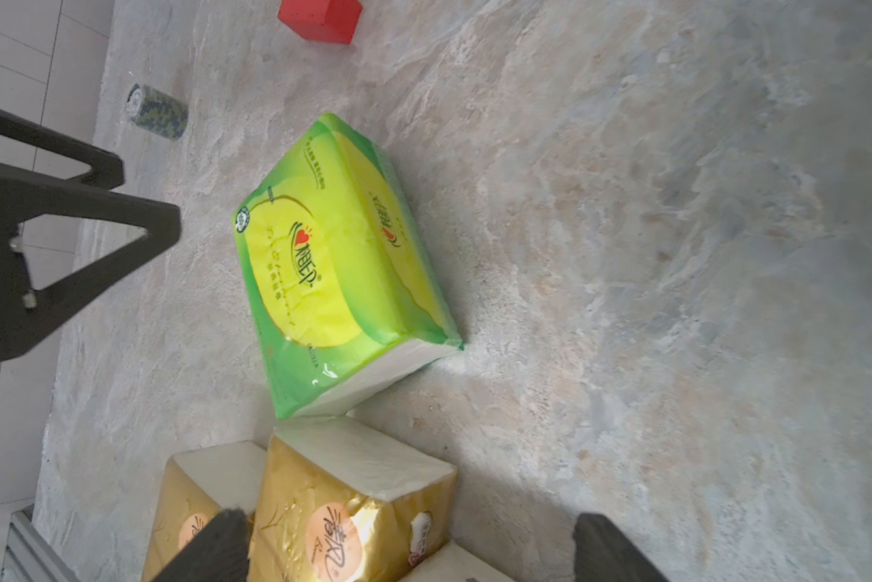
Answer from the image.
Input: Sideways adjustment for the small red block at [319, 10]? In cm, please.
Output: Left by 6.7cm
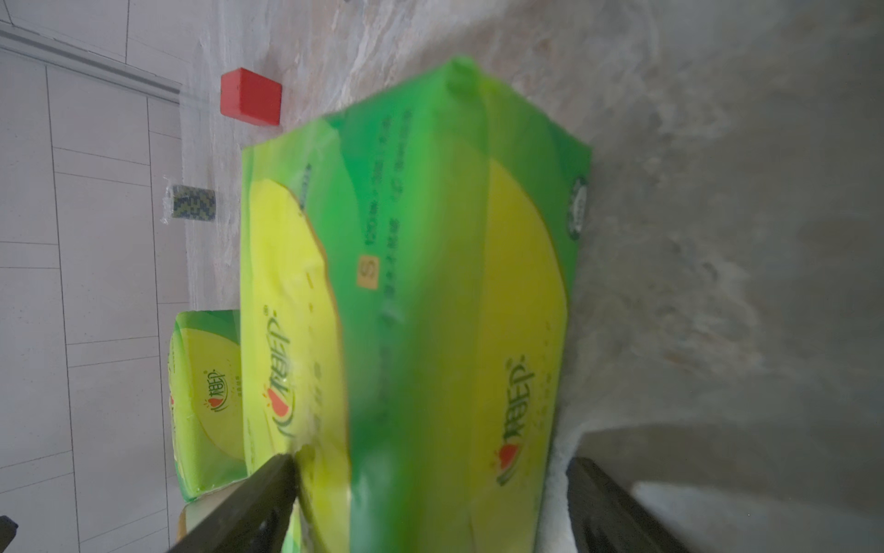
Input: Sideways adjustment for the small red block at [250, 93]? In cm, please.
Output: Left by 13.9cm
